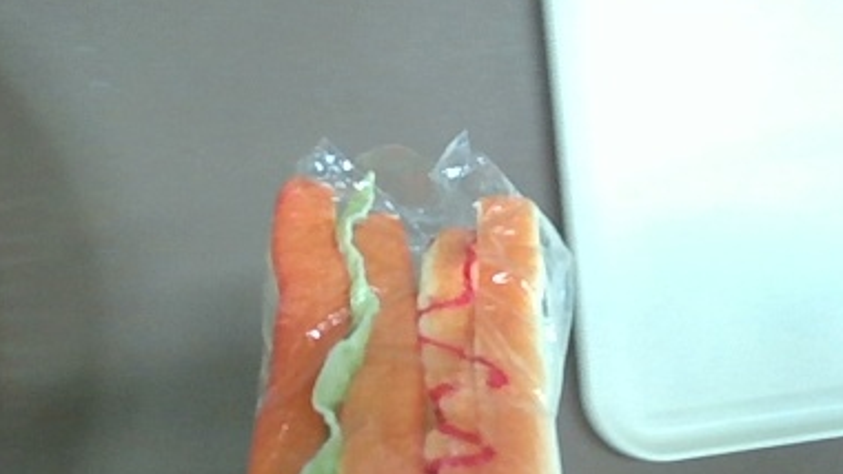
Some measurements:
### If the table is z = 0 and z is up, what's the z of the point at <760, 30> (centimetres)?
0.0 cm

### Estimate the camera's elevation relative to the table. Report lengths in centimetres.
34.8 cm

